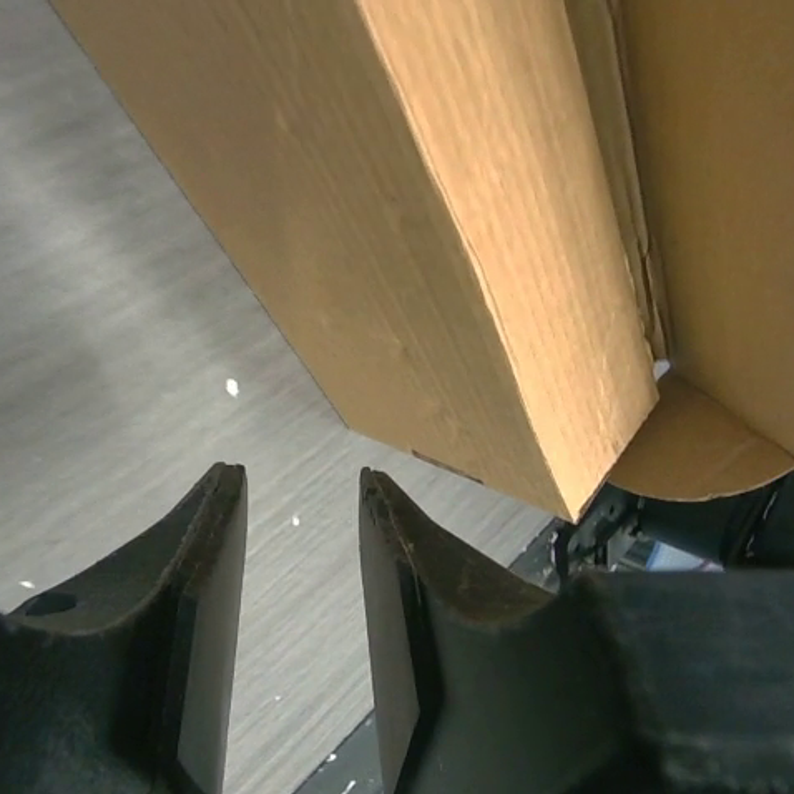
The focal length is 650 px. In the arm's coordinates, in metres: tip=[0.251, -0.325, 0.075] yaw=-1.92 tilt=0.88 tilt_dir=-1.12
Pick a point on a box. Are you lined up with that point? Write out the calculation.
Box: pixel (482, 203)
Where the gripper would land if it went straight down: (170, 418)
Error right in the picture ≈ 0.016 m
Error up in the picture ≈ 0.061 m
Picture right, in the arm's axes = (cos(yaw), sin(yaw)) = (cos(-1.92), sin(-1.92)) = (-0.342, -0.940)
Picture up, in the arm's axes = (-sin(yaw), cos(yaw)) = (0.940, -0.342)
Move = error right · picture right + error up · picture up = 0.016 · (-0.342, -0.940) + 0.061 · (0.940, -0.342) = (0.052, -0.036) m
Target = tip + move = (0.251, -0.325) + (0.052, -0.036) = (0.303, -0.361) m
Distance to move = √(0.052² + (-0.036)²) = 0.063 m
Lined up (within 0.02 m)? 0.063 ≥ 0.02, so no
